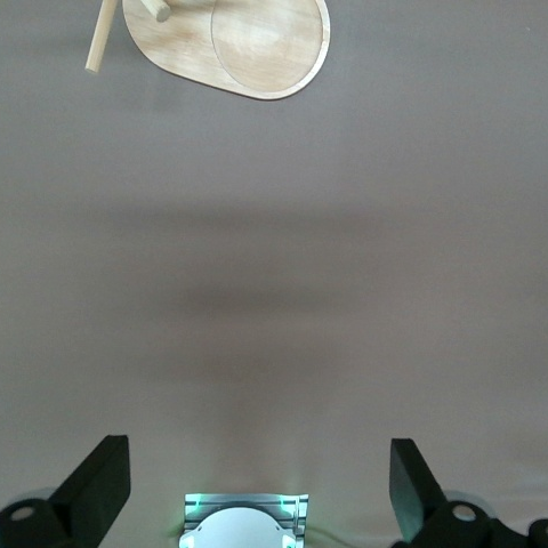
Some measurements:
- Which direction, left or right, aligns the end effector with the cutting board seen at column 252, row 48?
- I'd say left.
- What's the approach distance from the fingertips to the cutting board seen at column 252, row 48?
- The cutting board seen at column 252, row 48: 339 mm.
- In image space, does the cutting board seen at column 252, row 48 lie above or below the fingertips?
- The cutting board seen at column 252, row 48 appears above the fingertips in the frame.
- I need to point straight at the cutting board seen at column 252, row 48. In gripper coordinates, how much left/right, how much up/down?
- Move 31 mm to the left and 283 mm up.
